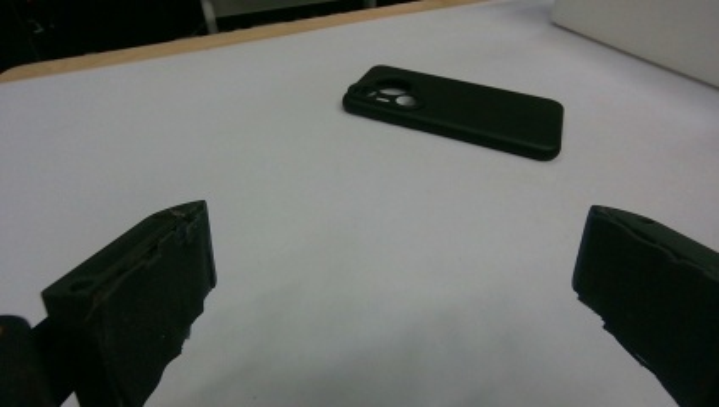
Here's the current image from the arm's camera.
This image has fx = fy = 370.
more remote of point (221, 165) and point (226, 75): point (226, 75)
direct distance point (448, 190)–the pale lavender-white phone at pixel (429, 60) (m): Not visible.
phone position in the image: (458, 107)
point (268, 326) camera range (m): 0.164
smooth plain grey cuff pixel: Not in the image.
